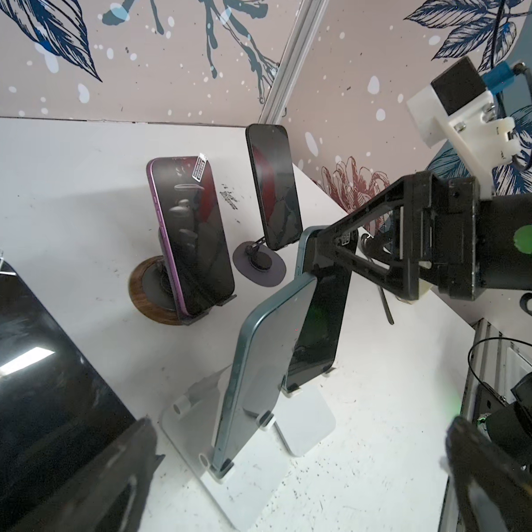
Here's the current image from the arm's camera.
(1) If they were matching objects, which would take up more pixels in this wrist-camera shot, the teal phone at (270, 331) or the black phone at (267, 137)?
Solution: the teal phone
(2) Would the black phone at (267, 137) need a longer hook than the teal phone at (270, 331) to pull it in to the camera?
Solution: yes
